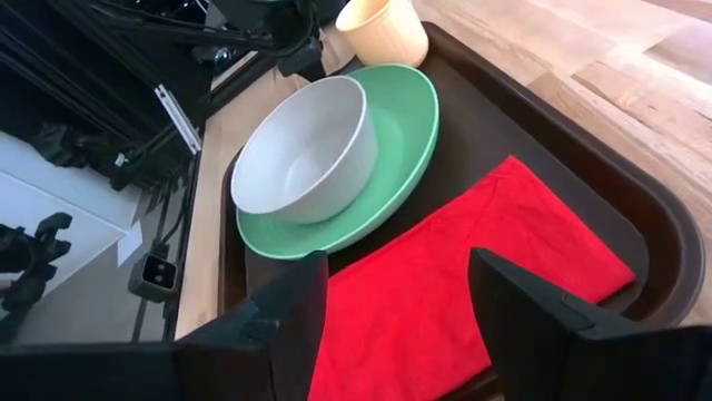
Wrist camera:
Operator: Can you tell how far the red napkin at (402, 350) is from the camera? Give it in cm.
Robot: 24.8 cm
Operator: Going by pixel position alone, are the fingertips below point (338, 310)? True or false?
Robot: False
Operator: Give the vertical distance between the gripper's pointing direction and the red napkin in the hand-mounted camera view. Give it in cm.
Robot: Down by 12.8 cm
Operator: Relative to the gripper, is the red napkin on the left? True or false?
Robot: False
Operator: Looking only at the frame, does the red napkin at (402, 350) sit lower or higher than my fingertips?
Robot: Lower
